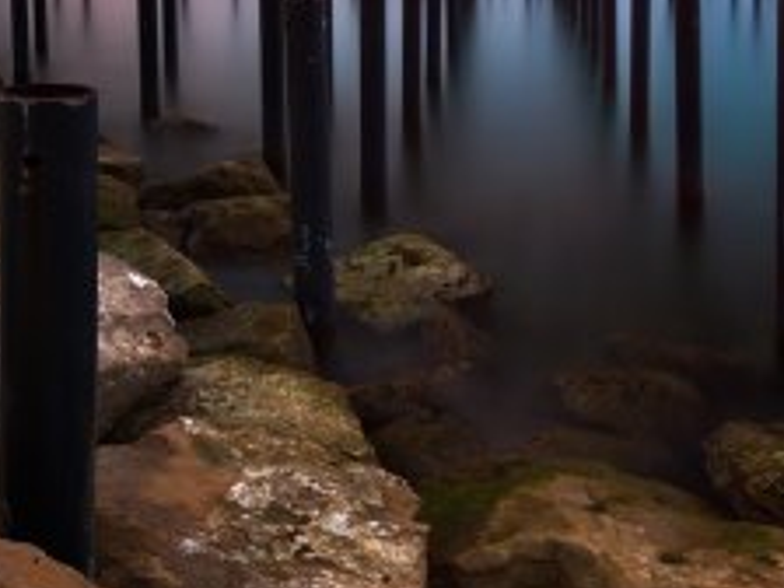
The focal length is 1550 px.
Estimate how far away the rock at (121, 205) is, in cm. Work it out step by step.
Edges: (107, 172), (107, 230)
Actual span ≈ 31.0 cm
Span in the image = 230 - 172 = 58 px
Distance = focal length × actual span / span in the image = 1550 × 31.0 / 58 = 828.4 cm
